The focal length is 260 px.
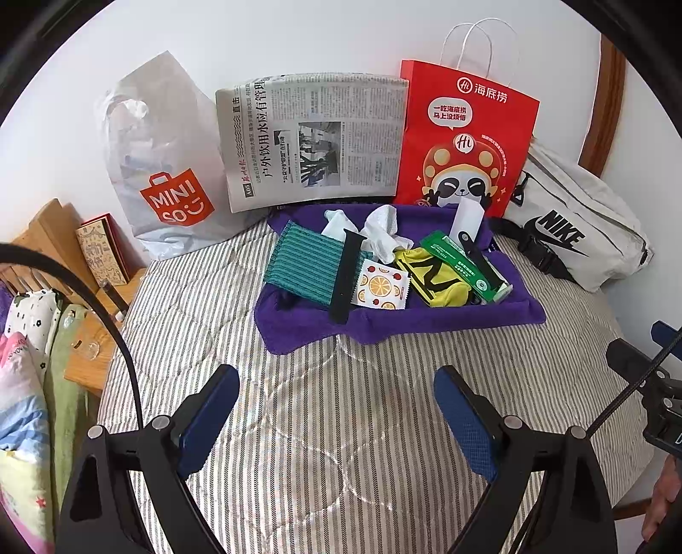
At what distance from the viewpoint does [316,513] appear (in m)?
0.176

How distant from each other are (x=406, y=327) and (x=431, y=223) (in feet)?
0.720

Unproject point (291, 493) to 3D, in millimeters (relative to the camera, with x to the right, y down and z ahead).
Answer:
(-41, 183, 188)

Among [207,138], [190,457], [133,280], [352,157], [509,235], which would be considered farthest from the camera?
[133,280]

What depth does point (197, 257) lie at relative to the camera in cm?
38.2

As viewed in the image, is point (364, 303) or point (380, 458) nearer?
point (380, 458)

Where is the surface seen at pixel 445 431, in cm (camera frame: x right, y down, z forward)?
(11.0, 13.8, 22.4)

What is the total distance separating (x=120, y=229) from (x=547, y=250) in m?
0.984

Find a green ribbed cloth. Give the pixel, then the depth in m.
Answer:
(305, 266), 0.292 m

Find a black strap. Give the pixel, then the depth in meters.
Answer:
(346, 277), 0.296 meters

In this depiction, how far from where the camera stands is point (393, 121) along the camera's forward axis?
31.1 centimetres

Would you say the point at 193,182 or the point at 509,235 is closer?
the point at 193,182

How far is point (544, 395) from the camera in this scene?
0.234m

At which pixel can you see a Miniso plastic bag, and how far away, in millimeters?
(166, 171), 242 millimeters

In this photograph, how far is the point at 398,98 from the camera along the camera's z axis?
0.929 feet

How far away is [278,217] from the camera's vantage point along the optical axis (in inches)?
14.99

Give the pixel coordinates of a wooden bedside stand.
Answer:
[92, 353]

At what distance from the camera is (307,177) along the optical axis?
368 millimetres

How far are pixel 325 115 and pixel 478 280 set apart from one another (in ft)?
1.006

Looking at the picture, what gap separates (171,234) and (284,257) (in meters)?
0.220

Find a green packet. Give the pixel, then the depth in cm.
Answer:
(463, 264), 31.8 cm

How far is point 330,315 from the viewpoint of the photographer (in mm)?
261

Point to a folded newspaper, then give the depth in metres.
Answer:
(316, 137), 0.327 metres
